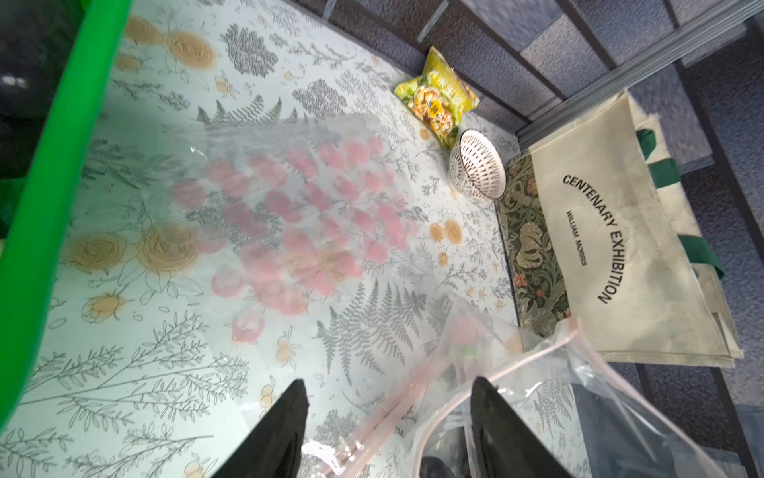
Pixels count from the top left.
distance left right from fingers to the green basket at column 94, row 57?
Options: right 157 mm | left 157 mm
-> left 157 mm
distance left right from fingers to the snack packet?
Options: left 80 mm | right 80 mm
-> right 80 mm
